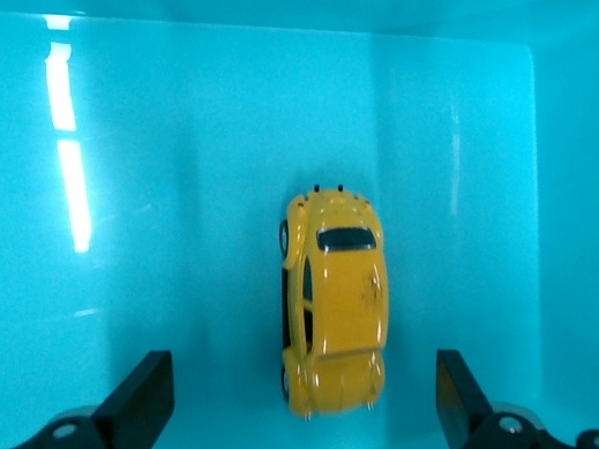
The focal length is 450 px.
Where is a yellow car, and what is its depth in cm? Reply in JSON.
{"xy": [331, 237], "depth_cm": 16.9}
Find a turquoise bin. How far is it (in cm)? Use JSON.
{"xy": [485, 68], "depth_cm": 23.7}
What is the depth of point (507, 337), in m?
0.251
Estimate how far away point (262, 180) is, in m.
0.202
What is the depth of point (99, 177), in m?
0.179
